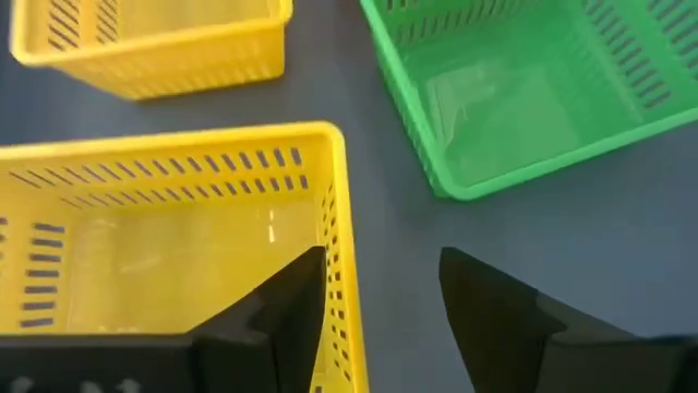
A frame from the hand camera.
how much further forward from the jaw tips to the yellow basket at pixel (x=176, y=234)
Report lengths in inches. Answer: 2.4 in.
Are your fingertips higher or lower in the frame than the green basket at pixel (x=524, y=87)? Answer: Lower.
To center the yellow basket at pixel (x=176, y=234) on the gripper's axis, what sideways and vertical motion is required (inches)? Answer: 3.9 in left, 0.8 in down.
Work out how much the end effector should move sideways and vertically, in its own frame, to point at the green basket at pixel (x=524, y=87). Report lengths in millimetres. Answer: 87 mm right, 47 mm up.
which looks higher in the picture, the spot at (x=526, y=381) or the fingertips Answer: The fingertips.
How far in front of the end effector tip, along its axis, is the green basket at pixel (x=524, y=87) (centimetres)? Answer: 11.2 cm.
